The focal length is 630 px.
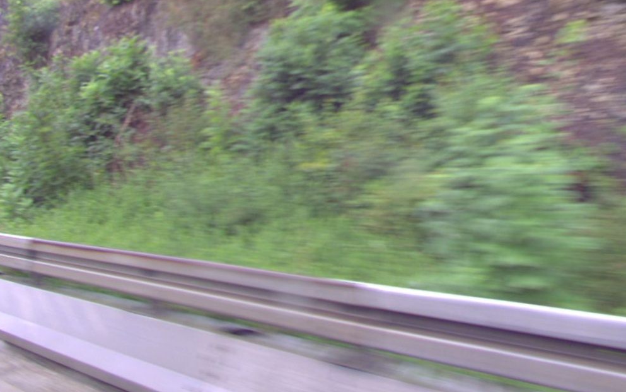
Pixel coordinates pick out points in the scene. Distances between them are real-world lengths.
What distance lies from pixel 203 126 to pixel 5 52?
1679 centimetres

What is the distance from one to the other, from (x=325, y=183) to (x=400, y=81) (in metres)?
2.54

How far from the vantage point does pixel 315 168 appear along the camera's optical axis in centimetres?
710

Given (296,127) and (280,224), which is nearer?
(280,224)

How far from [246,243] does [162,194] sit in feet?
9.29

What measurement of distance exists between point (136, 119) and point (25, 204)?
4111mm

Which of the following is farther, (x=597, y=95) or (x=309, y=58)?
(x=309, y=58)

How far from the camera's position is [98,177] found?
13.0 metres

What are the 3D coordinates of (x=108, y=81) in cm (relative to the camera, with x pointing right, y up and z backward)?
(-465, 254, -1460)

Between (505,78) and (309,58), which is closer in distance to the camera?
(505,78)

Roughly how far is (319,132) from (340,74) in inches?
48.4

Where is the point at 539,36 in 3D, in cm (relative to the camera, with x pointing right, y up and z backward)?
(331, 226, -895)

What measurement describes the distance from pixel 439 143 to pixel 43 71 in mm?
18149

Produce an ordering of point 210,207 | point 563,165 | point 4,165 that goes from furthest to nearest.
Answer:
point 4,165, point 210,207, point 563,165

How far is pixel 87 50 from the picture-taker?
18.0m

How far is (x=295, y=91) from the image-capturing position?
9693mm

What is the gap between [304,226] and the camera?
23.3ft

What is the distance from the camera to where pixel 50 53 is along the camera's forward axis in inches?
841

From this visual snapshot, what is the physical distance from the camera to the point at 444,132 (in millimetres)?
8213

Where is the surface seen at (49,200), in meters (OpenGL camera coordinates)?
(-5.17, -0.07, -12.72)

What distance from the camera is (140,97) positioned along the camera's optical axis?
48.4ft

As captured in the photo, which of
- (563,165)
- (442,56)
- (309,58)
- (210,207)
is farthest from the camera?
(309,58)

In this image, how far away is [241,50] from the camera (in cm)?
1293
